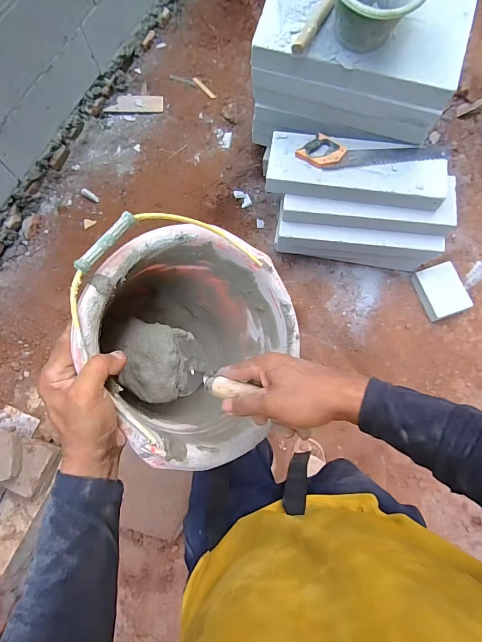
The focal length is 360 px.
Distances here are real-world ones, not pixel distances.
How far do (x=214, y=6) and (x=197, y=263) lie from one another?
1.896 meters

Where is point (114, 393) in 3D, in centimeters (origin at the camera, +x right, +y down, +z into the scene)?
(-13.0, 7.4, 36.6)

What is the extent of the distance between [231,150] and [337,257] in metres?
0.665

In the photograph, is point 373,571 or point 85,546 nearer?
point 373,571

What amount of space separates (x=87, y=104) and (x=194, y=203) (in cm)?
64.4

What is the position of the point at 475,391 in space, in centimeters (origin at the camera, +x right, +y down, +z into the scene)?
(91.3, 27.6, 138.8)

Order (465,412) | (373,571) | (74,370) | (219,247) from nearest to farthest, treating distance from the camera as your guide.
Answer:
(373,571), (465,412), (74,370), (219,247)

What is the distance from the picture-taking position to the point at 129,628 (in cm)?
118.5

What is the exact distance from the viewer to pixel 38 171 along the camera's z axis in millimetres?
1476

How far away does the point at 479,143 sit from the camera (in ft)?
5.099

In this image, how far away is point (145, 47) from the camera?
5.467 ft

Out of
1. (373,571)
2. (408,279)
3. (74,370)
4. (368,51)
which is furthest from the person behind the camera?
(408,279)

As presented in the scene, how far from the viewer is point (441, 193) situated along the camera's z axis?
1.171 m

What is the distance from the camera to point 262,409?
34.9 cm

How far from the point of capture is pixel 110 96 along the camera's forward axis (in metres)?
1.621

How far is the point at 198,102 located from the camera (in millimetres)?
1640

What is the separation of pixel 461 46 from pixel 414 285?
0.794 m

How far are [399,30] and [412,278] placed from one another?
84.4 centimetres

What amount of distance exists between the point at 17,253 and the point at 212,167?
89.2cm

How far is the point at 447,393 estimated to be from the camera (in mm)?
1389

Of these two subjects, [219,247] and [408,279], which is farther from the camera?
[408,279]

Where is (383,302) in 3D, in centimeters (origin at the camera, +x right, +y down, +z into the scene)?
(59.7, -7.6, 149.5)
